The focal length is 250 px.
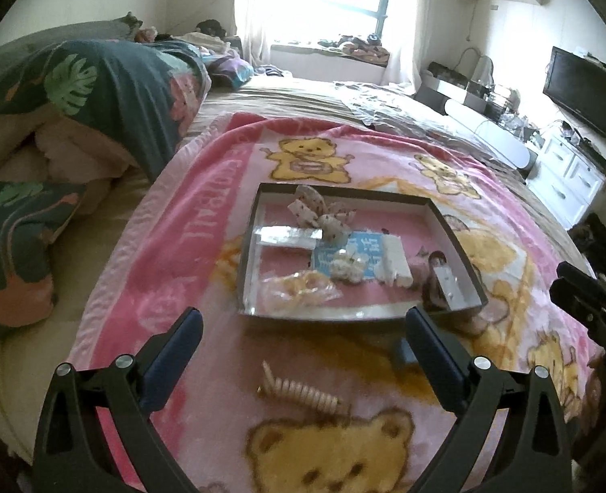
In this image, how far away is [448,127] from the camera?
101.4cm

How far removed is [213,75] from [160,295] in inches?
43.23

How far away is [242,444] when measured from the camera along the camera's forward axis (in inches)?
6.17

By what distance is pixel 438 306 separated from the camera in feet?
0.857

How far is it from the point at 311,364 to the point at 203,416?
0.378 ft

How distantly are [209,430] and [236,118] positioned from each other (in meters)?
0.657

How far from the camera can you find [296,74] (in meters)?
2.226

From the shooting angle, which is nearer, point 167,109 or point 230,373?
point 230,373

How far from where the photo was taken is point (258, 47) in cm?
187.1

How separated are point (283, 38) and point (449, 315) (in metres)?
2.981

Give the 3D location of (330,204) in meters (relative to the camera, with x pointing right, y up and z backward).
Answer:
(0.043, 0.067, -0.390)

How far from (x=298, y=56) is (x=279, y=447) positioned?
114.96 inches

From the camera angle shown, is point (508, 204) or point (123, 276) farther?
point (508, 204)

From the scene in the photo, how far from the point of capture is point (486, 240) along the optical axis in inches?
15.85

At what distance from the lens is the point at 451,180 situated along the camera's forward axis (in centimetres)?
56.0

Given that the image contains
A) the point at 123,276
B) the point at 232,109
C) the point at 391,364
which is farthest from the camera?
the point at 232,109

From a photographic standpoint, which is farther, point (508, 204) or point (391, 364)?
point (508, 204)

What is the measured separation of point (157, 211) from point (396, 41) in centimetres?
305.3

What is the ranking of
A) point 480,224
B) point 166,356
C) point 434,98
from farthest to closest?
point 434,98
point 480,224
point 166,356

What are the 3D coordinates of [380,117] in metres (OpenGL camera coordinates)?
(0.293, 0.484, -0.816)

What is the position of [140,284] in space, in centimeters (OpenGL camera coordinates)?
(-20.2, -4.8, -25.9)

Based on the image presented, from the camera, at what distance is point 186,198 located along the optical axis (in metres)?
0.376

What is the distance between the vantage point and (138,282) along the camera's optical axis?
0.261m
